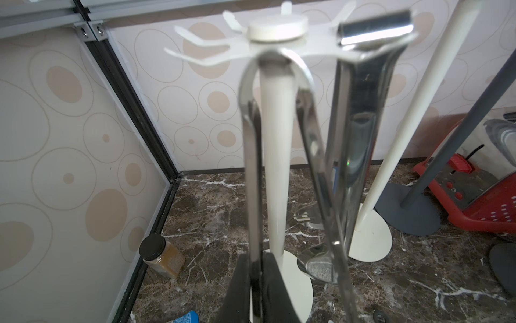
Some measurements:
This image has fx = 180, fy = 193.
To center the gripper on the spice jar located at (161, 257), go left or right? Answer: left
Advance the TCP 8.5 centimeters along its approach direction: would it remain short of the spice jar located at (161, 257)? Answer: yes
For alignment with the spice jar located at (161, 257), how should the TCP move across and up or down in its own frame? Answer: left by 17.5 centimeters, then down by 21.3 centimeters
